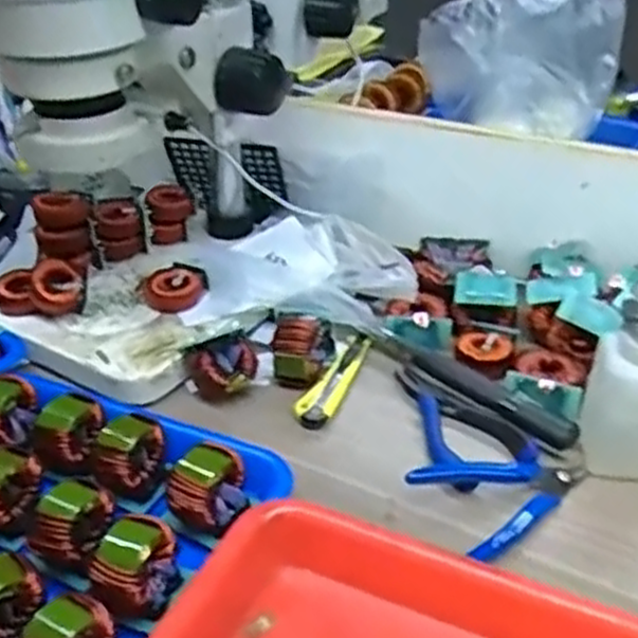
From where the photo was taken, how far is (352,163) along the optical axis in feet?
2.63

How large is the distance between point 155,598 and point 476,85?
0.68 metres

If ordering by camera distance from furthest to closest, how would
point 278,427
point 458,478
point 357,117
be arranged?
point 357,117 → point 278,427 → point 458,478

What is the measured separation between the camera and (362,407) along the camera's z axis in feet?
1.99

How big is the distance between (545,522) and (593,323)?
17.2 cm

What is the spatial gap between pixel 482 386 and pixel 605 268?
0.18 metres

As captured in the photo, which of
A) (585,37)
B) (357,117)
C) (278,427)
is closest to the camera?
(278,427)

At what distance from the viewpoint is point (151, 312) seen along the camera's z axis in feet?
2.18

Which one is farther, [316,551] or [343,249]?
[343,249]

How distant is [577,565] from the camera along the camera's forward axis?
1.586ft

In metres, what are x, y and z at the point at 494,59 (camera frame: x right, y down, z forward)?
(0.185, -0.274, 0.884)

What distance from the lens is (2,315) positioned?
0.66 metres

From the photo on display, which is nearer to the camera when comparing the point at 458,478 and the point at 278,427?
the point at 458,478

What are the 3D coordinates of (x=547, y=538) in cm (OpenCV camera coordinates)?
(13.8, 13.2, 49.7)

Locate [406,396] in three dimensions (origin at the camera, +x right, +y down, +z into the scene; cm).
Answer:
(6.6, 5.8, 62.1)

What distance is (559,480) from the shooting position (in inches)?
20.97

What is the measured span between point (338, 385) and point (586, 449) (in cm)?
18.1

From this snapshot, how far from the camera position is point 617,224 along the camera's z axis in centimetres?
66.9

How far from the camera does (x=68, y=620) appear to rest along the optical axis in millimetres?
382

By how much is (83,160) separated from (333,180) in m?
0.30

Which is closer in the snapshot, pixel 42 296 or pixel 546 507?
pixel 546 507

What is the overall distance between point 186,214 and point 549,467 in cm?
40.1

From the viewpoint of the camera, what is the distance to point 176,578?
0.45 metres
